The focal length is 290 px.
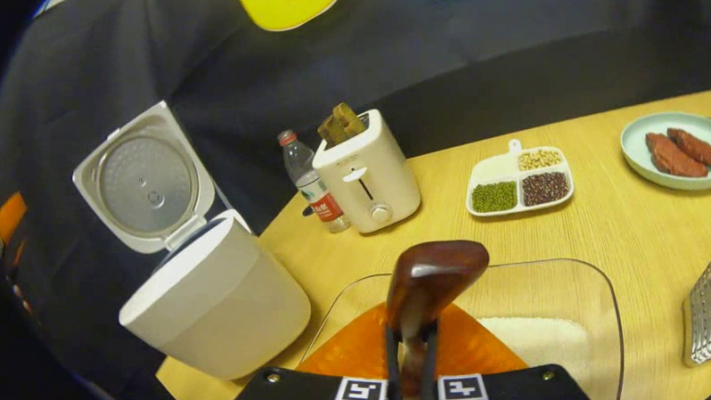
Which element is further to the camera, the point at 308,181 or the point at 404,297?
the point at 308,181

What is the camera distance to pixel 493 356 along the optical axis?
0.260ft

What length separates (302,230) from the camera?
65.7cm

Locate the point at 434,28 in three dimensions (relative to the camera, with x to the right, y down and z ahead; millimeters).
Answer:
(143, -390, 464)

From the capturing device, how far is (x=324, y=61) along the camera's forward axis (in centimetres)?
59.4

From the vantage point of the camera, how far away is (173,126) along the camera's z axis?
42.1 centimetres

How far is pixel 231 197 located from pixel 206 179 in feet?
1.842

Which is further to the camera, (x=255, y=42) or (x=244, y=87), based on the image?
(x=244, y=87)

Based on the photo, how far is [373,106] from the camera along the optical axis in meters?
0.629

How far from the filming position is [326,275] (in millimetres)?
461

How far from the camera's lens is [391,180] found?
1.412ft

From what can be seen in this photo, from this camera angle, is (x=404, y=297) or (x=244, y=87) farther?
(x=244, y=87)

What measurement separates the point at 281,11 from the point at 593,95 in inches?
29.33

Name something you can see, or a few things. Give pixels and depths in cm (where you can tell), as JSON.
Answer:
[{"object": "spoon", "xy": [432, 280], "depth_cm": 7.8}, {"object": "cooker", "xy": [216, 299], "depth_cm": 25.7}, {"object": "rice tray", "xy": [550, 317]}]

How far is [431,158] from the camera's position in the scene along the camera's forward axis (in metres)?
0.627

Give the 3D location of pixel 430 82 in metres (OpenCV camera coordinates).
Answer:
(0.152, -0.282, 0.542)

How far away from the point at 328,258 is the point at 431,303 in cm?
43.2

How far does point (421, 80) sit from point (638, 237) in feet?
1.709
